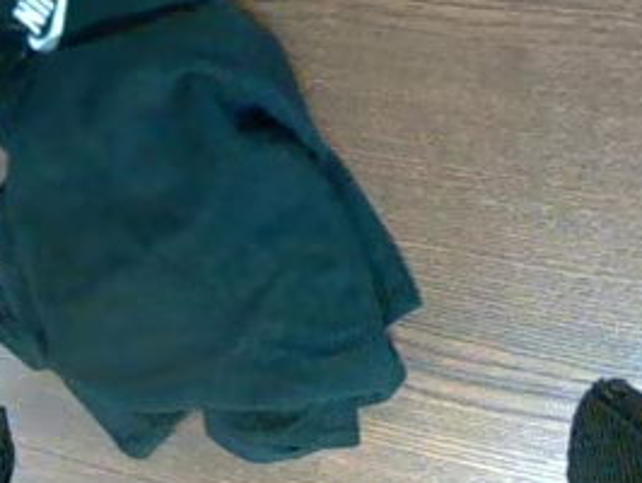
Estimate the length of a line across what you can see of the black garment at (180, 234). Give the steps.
Actual size ≈ 21.6 cm
Edges: (21, 68), (356, 416)
Apparent size = √((356 - 21)² + (416 - 68)²) = 483 px
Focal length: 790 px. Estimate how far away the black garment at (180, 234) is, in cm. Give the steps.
Distance = focal length × actual size / apparent size = 790 × 21.6 / 483 = 35.3 cm
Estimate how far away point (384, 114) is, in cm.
37.1
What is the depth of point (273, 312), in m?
0.330
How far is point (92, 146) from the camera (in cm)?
33.1
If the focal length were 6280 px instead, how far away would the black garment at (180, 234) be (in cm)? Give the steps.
Distance = focal length × actual size / apparent size = 6280 × 21.6 / 483 = 280.8 cm
